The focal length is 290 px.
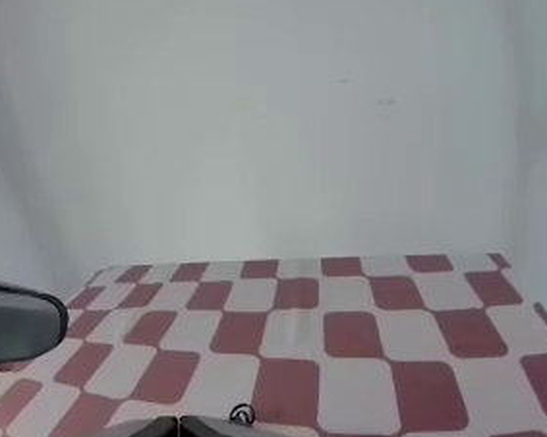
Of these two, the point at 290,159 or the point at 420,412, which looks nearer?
the point at 420,412

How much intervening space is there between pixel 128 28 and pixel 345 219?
3.334ft

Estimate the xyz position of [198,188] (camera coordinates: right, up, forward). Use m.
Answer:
(-0.276, 0.118, 1.082)

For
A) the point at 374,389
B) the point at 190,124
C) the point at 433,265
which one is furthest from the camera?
the point at 190,124

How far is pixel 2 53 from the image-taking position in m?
0.89

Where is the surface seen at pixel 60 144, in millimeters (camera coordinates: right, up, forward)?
(-882, 364, 1041)

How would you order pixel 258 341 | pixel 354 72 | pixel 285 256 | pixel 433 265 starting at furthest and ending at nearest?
1. pixel 285 256
2. pixel 354 72
3. pixel 433 265
4. pixel 258 341

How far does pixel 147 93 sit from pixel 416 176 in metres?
0.96

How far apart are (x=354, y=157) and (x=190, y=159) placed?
1.849ft

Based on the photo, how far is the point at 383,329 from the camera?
0.34m

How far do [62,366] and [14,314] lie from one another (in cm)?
34.2

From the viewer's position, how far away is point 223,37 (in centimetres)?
90.0

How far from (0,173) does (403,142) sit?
1.75 m

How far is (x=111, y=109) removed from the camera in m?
0.99

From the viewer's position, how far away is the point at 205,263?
56.1 cm

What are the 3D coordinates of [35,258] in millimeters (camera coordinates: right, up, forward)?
(-1253, -174, 1208)

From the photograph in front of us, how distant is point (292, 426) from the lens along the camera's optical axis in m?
0.23

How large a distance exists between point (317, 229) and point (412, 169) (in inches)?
14.91

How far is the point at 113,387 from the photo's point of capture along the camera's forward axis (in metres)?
0.27

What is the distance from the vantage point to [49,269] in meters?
1.28

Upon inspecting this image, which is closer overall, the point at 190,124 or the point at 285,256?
the point at 190,124

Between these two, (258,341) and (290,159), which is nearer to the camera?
(258,341)

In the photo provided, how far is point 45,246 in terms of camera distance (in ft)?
4.05
